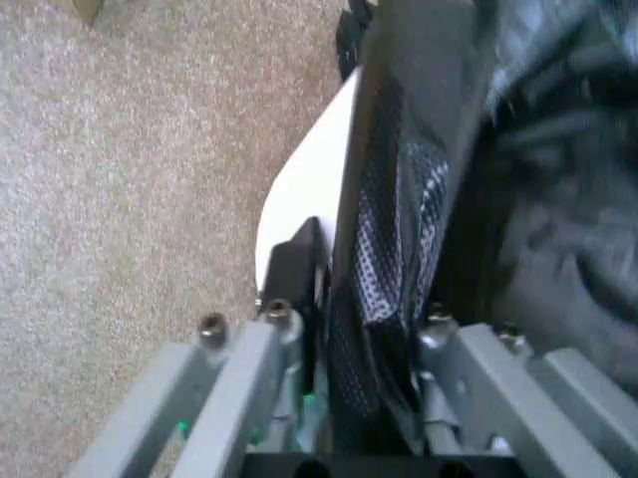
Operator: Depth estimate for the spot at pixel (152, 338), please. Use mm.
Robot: 291
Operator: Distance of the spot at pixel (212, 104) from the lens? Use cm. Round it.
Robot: 32
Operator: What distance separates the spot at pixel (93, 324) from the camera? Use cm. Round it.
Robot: 27
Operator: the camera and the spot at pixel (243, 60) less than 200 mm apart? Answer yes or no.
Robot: No
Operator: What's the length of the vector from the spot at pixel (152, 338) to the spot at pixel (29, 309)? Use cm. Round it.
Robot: 9
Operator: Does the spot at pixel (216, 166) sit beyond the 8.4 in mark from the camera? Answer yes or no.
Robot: Yes
